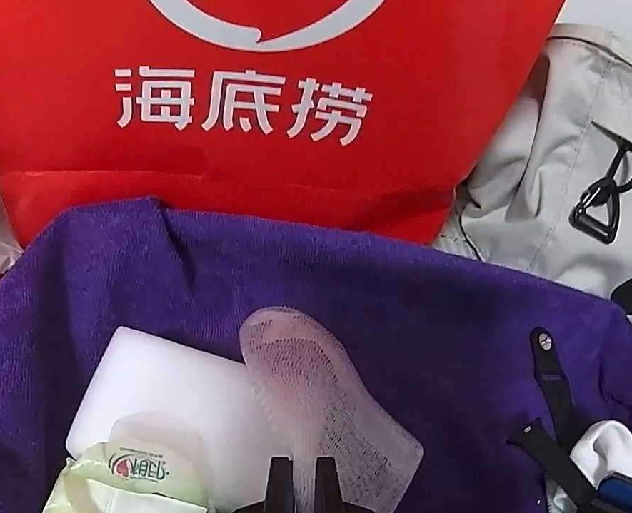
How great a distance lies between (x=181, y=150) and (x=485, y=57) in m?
0.126

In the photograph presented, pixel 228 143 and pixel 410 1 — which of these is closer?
pixel 410 1

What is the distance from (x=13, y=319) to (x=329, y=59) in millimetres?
148

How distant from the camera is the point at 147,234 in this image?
0.175m

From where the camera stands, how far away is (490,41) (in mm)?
147

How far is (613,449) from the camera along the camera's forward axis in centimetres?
15.5

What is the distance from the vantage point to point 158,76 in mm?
145

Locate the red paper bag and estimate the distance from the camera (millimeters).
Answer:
[278, 42], 142 millimeters

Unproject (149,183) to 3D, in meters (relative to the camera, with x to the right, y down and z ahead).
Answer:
(-0.071, -0.034, 0.181)

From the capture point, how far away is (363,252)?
0.205 meters

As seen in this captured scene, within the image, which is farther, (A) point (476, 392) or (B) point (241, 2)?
(A) point (476, 392)

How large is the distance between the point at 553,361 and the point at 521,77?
6.49 inches

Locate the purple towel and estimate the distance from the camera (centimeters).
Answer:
(414, 320), 22.0 centimeters

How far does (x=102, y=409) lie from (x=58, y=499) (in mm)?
33

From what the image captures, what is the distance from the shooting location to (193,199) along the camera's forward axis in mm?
190

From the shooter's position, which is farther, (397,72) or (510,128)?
(510,128)

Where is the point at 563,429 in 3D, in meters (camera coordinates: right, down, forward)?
(0.142, 0.089, 0.205)

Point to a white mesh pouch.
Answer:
[321,406]

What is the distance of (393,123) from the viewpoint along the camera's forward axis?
0.173 meters

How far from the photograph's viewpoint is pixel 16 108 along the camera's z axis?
5.54 inches
